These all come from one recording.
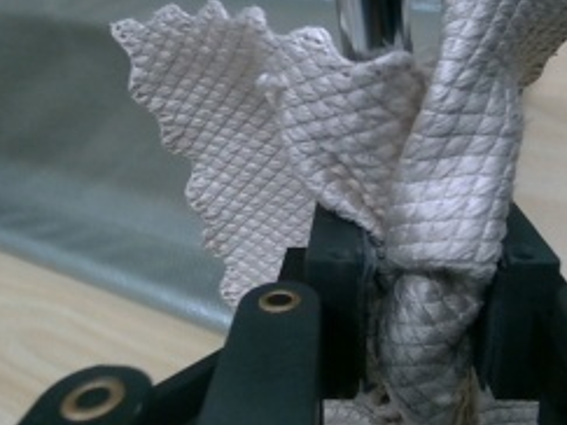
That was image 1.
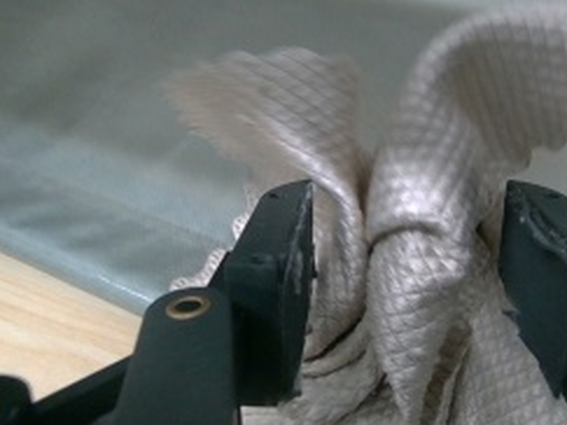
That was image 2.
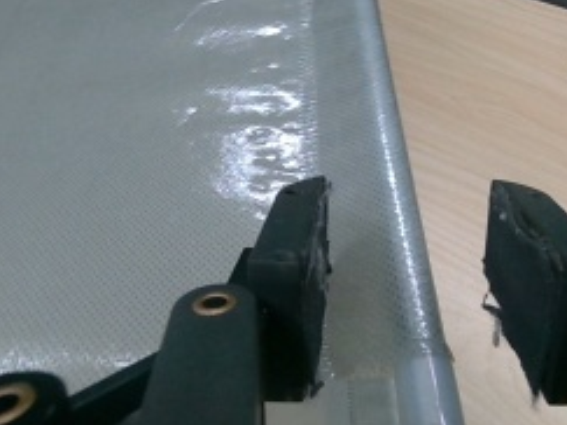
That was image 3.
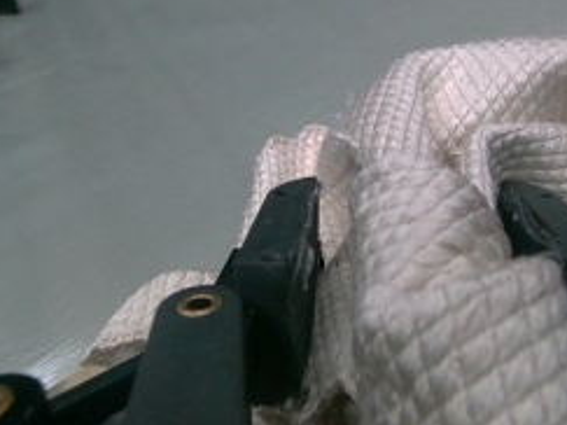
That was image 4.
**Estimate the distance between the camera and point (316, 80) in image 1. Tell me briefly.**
Close to 85 mm.

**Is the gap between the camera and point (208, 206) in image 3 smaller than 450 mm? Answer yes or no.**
Yes.

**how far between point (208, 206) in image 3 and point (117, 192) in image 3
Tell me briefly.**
approx 40 mm

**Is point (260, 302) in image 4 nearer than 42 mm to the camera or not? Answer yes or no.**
No.

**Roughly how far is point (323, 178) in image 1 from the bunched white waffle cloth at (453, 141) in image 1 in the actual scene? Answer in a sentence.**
It's about 24 mm.

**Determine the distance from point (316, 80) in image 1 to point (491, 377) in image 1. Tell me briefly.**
Somewhere around 56 mm.

